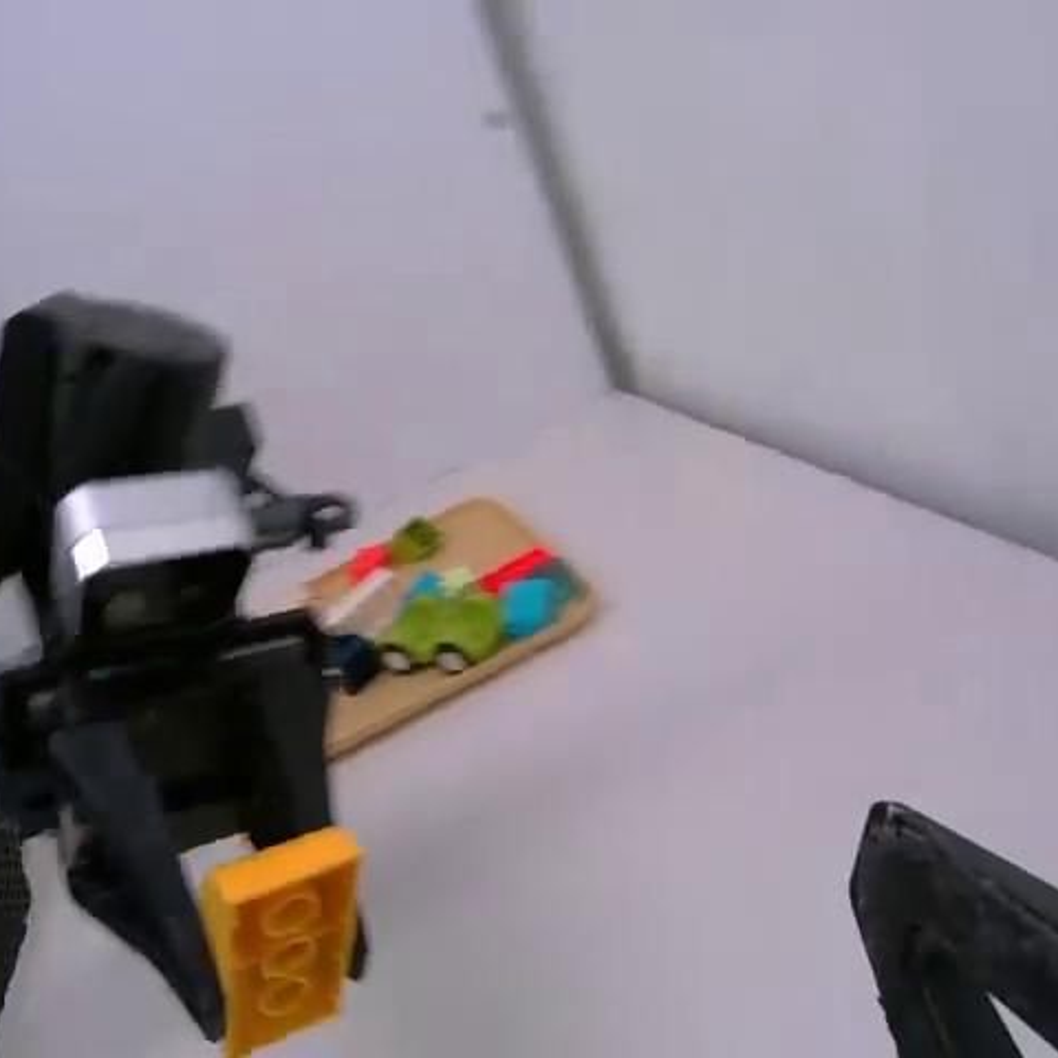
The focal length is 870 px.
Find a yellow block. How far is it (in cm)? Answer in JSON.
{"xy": [278, 909], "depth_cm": 18.3}
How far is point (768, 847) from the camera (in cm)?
39.1
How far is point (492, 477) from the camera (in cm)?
89.0
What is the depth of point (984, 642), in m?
0.443
